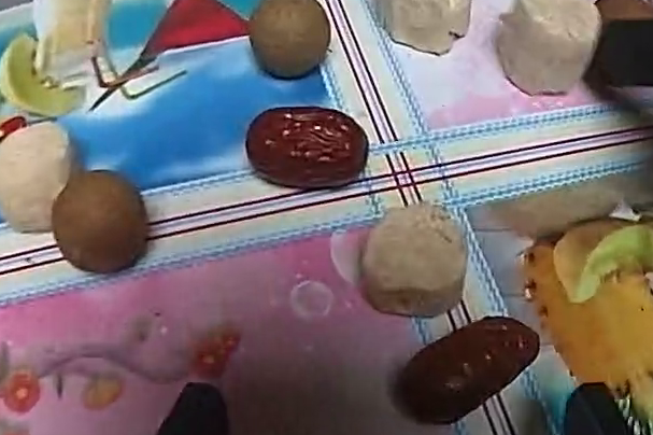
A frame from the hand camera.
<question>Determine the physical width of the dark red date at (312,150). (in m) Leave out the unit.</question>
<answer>0.018</answer>
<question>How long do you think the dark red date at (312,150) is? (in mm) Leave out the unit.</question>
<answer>27</answer>
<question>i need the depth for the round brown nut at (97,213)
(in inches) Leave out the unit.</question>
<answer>4.9</answer>
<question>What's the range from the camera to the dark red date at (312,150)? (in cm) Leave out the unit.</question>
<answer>14.4</answer>
